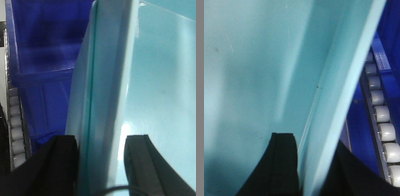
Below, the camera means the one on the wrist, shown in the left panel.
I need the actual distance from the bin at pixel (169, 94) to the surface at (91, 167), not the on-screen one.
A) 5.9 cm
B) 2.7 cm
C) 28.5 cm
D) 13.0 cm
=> D
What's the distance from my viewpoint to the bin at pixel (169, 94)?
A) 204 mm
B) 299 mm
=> A
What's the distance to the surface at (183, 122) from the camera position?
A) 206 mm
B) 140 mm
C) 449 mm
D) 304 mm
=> A
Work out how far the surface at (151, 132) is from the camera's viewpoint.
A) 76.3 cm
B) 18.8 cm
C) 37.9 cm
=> B
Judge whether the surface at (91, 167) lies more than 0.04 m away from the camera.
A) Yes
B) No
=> A
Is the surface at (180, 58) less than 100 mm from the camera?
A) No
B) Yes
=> A
